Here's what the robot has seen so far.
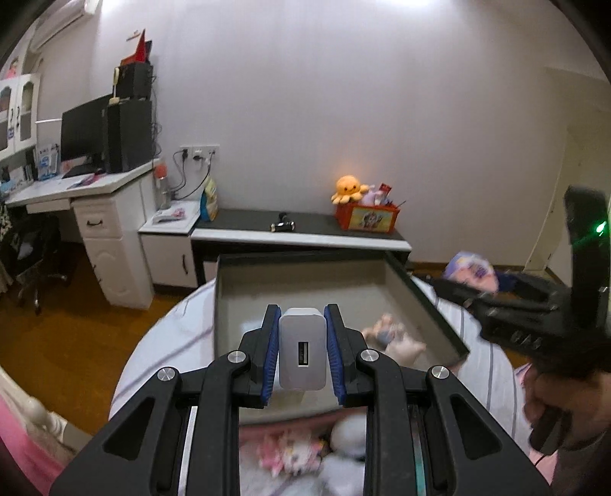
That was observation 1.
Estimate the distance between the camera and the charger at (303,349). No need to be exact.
4 inches

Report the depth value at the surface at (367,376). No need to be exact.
3 inches

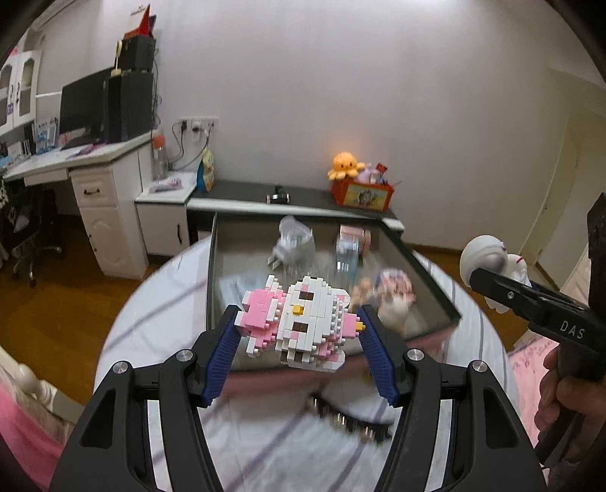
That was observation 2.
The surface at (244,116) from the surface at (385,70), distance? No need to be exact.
35 inches

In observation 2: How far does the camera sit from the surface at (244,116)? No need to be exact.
44 inches

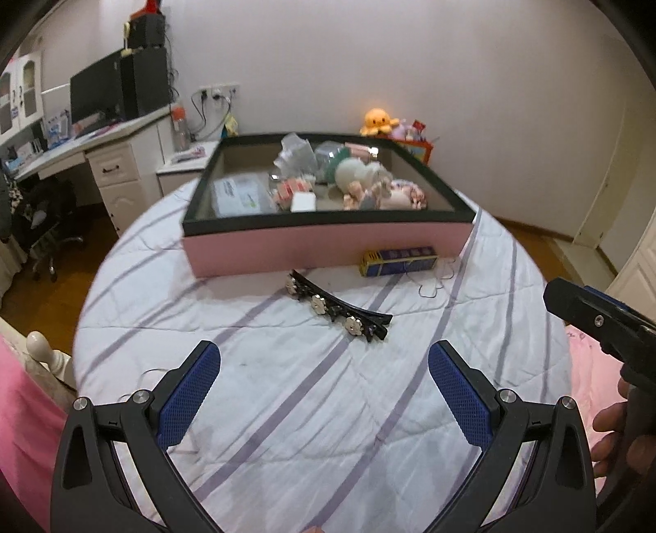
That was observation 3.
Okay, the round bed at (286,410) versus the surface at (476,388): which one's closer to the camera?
the surface at (476,388)

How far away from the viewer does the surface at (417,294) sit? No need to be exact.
8 inches

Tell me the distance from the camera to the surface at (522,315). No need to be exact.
8 inches

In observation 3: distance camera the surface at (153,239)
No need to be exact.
9 inches

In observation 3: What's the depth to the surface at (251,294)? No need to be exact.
8 inches

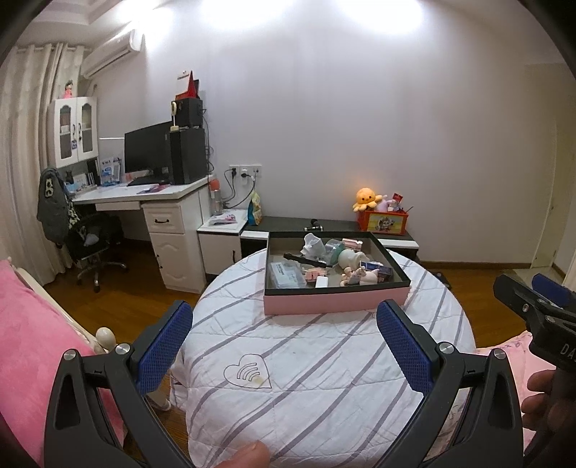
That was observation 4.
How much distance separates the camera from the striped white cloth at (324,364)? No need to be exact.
11 inches

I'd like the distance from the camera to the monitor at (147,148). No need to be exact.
55 inches

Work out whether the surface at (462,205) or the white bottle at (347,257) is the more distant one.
the surface at (462,205)

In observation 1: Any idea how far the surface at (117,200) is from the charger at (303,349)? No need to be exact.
42 inches

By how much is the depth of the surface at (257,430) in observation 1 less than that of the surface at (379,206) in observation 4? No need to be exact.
48 inches

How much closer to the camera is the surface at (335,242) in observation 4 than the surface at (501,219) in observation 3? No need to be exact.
47 inches

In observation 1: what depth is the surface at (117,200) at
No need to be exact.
30 inches

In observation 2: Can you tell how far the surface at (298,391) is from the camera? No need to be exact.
8 inches

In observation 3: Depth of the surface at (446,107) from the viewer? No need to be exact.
45 inches

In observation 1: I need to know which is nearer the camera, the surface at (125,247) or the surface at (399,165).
the surface at (125,247)

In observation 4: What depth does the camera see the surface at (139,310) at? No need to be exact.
48 inches

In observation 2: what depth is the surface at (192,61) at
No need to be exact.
35 inches

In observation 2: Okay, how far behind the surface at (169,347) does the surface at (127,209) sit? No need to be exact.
28 inches

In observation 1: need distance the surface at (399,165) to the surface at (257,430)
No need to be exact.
59 inches

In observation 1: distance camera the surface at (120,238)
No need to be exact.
33 inches

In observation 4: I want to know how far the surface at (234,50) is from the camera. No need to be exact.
47 inches

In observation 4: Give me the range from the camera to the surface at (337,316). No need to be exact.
15 inches

